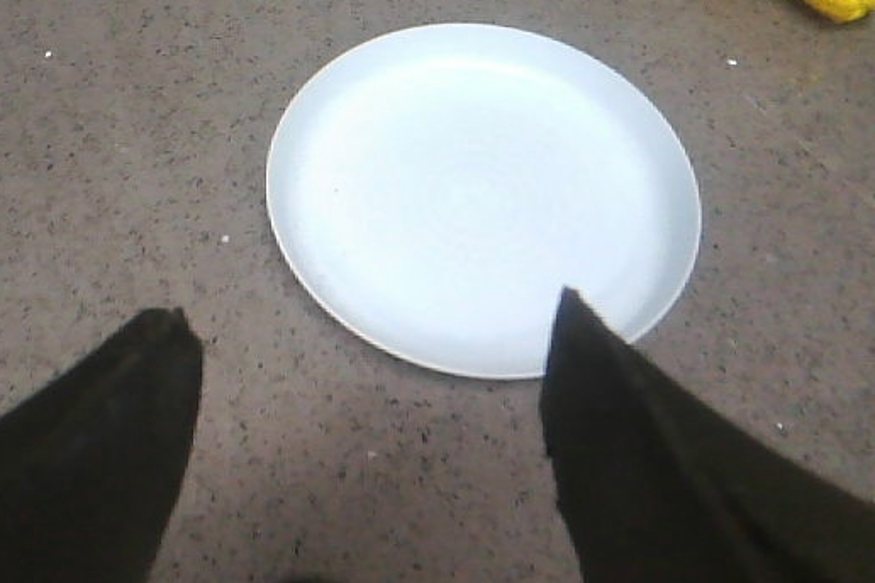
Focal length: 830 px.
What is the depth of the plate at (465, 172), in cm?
34.8
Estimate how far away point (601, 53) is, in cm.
42.1
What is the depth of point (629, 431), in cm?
9.2
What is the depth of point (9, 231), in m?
0.351
